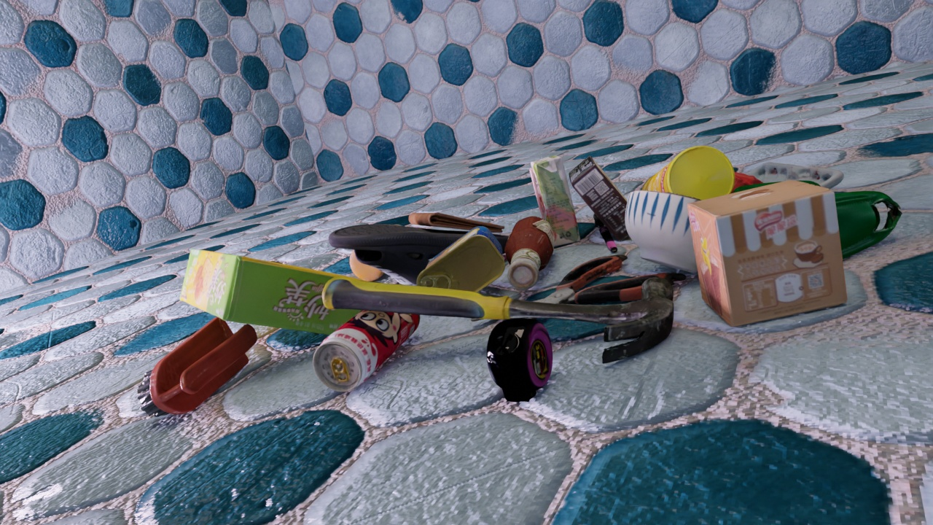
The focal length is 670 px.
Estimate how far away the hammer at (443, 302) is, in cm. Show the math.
Edge pixels: (325, 307), (673, 307)
Actual size parallel to the image plane ≈ 31.6 cm
Size in pixels = 673 - 325 = 348 px
Depth = focal length * actual size / size in pixels = 670 * 31.6 / 348 = 60.8 cm
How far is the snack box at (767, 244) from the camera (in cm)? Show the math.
Edge pixels: (696, 266), (839, 238)
Actual size parallel to the image plane ≈ 12.3 cm
Size in pixels = sqrt((839 - 696)^2 + (266 - 238)^2) = 146 px
Depth = focal length * actual size / size in pixels = 670 * 12.3 / 146 = 56.4 cm
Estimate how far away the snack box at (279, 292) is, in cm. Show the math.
Edge pixels: (182, 281), (357, 312)
Actual size parallel to the image plane ≈ 20.9 cm
Size in pixels = sqrt((357 - 182)^2 + (312 - 281)^2) = 178 px
Depth = focal length * actual size / size in pixels = 670 * 20.9 / 178 = 78.7 cm
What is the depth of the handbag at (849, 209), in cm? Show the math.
Edge pixels: (734, 190), (895, 202)
Actual size parallel to the image plane ≈ 16.5 cm
Size in pixels = sqrt((895 - 734)^2 + (202 - 190)^2) = 161 px
Depth = focal length * actual size / size in pixels = 670 * 16.5 / 161 = 68.7 cm
